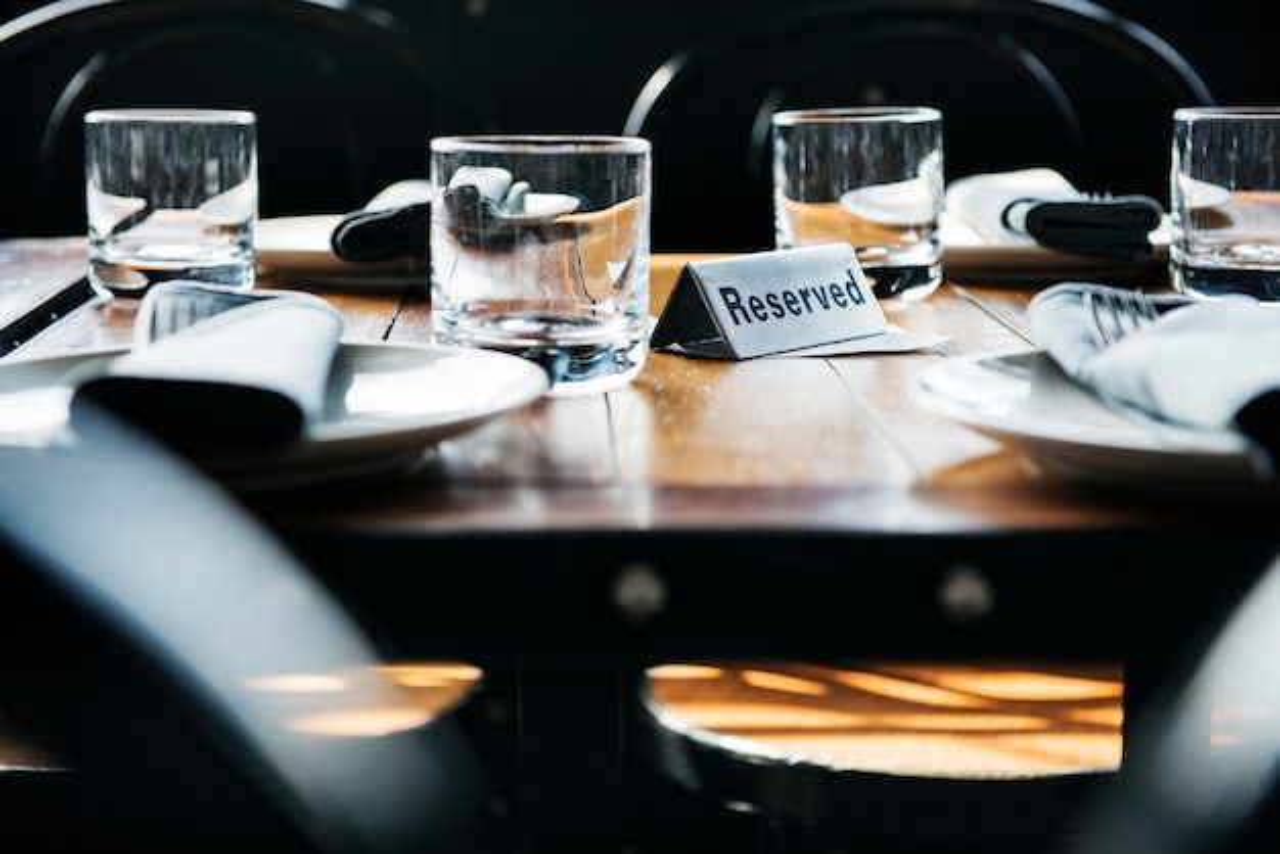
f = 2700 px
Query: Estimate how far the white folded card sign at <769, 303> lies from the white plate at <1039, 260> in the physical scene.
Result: Estimated: 11.0 inches.
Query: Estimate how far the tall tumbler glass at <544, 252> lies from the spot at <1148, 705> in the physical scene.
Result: Estimated: 12.2 inches.
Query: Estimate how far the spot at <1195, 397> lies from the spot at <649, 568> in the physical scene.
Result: Estimated: 7.7 inches.
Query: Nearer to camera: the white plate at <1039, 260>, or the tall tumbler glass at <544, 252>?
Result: The nearer one is the tall tumbler glass.
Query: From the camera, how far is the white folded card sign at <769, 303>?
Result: Approximately 47.2 inches.
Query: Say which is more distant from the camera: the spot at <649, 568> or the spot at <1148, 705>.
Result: The spot at <1148, 705> is the more distant one.
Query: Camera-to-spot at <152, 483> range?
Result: Approximately 35.4 inches.
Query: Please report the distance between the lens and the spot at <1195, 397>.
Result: About 36.1 inches from the camera.
